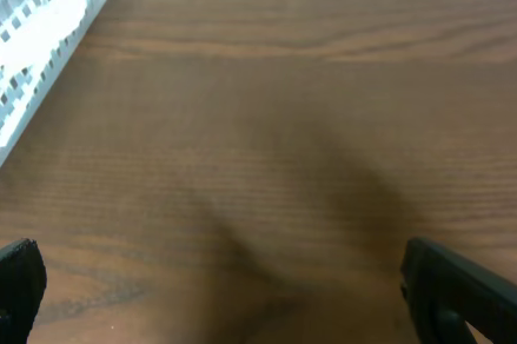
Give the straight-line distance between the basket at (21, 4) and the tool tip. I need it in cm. 23.5
